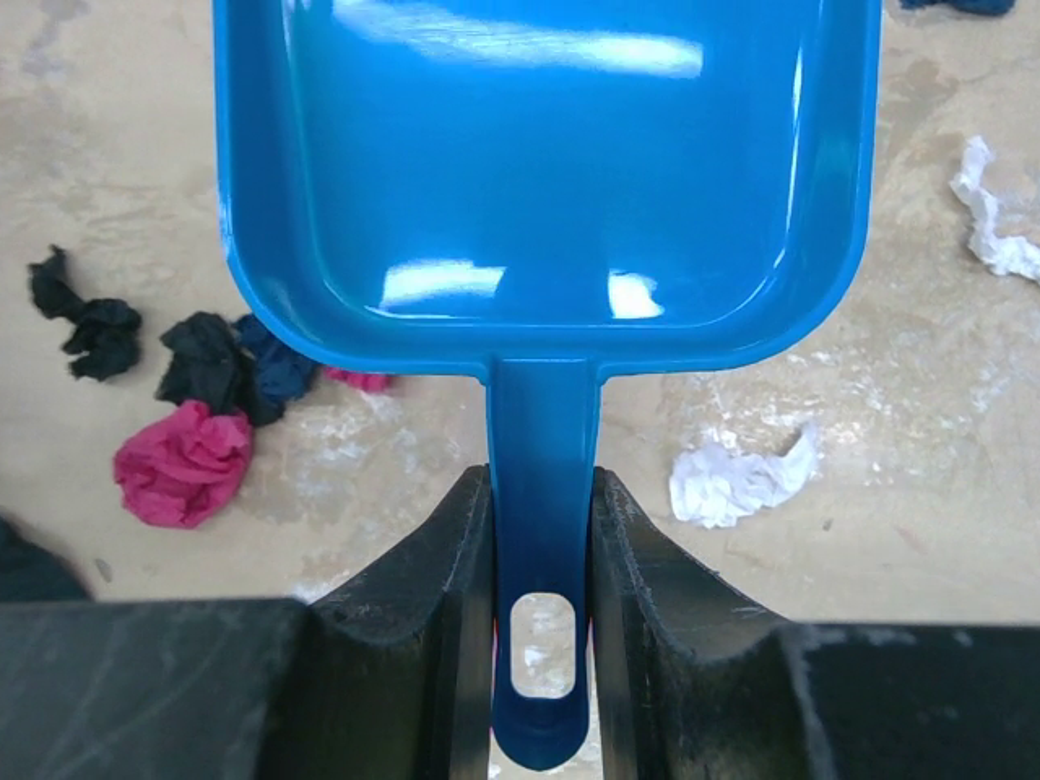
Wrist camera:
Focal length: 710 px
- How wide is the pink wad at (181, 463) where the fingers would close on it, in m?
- Around 0.049 metres, I'd say.
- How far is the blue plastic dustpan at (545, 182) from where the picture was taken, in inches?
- Somewhere near 5.4 inches.
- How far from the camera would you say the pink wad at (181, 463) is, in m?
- Depth: 0.325 metres.
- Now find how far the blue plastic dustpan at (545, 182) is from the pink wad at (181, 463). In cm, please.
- Looks like 26.4 centimetres.
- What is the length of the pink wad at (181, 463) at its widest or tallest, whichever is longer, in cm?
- Approximately 7.2 centimetres.
